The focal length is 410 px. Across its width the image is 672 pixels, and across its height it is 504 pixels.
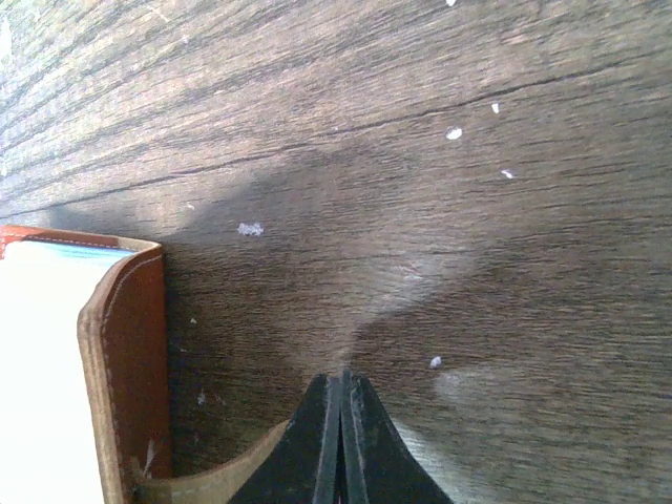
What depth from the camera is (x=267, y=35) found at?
4.29 inches

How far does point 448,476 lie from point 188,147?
0.116 m

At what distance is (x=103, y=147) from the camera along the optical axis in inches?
5.96

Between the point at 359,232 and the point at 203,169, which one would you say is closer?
the point at 359,232

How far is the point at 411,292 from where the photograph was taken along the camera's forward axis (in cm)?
9.4

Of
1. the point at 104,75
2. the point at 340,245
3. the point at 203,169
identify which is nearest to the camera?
the point at 340,245

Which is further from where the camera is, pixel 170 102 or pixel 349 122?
pixel 170 102

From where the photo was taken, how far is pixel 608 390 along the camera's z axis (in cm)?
7.5

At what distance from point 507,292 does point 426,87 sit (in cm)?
4.7

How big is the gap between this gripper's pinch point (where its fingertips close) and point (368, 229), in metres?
0.040

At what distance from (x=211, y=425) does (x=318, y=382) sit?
0.065 meters

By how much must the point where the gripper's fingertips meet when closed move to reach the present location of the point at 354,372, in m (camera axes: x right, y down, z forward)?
(0.004, -0.004, 0.008)

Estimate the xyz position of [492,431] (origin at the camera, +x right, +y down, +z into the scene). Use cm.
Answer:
(3.4, 3.8, 8.6)

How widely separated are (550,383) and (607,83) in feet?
0.186

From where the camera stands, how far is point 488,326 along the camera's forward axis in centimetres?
8.5

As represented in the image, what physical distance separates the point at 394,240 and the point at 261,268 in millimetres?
41

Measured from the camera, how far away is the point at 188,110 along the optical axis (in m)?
0.126

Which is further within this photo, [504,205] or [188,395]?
[188,395]

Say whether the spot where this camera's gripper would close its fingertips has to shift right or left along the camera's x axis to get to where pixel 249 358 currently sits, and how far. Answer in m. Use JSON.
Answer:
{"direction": "left", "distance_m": 0.027}

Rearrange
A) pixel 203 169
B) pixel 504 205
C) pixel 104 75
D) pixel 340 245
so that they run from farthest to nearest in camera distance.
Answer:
pixel 104 75
pixel 203 169
pixel 340 245
pixel 504 205

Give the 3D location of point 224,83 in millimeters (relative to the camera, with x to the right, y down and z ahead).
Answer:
(-32, -49, 118)

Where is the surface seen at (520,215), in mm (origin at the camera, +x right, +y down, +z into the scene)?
(37, -7, 81)

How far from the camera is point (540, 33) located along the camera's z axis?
7.6cm

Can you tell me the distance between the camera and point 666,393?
0.232ft

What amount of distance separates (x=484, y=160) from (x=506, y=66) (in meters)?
0.018

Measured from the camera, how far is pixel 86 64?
153 mm

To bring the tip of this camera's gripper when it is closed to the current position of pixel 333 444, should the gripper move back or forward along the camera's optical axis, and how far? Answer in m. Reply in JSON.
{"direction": "back", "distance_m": 0.029}
